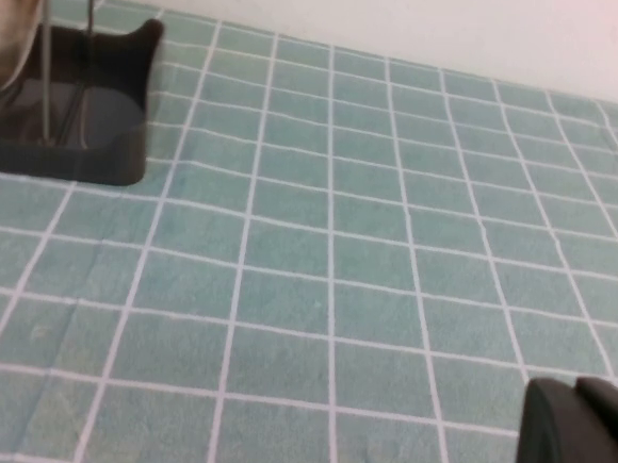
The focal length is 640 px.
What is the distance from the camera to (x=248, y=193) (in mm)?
377

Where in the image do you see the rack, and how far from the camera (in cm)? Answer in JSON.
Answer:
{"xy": [91, 121], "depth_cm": 39.9}

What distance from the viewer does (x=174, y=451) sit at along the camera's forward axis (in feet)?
0.803

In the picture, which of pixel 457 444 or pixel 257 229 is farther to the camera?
pixel 257 229

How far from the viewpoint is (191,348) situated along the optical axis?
28.3 centimetres

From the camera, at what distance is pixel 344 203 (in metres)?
0.388

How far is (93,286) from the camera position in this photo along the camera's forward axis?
0.978ft

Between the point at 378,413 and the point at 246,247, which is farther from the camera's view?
the point at 246,247

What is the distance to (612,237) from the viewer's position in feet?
1.374

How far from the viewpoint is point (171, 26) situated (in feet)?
1.702

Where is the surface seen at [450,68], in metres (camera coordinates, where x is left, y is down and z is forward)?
(-0.124, -0.143, 0.573)

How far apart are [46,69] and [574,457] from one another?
1.364ft

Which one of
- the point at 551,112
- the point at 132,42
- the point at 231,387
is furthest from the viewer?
the point at 551,112

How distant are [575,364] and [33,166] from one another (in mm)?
297

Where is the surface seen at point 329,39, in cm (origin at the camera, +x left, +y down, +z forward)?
(-1.8, -16.4, 56.0)

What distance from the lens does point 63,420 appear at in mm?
245

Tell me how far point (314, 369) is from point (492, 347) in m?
0.095

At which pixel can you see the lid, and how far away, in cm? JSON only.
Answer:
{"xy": [0, 35], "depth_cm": 38.9}

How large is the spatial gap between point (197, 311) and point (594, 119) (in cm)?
40.7
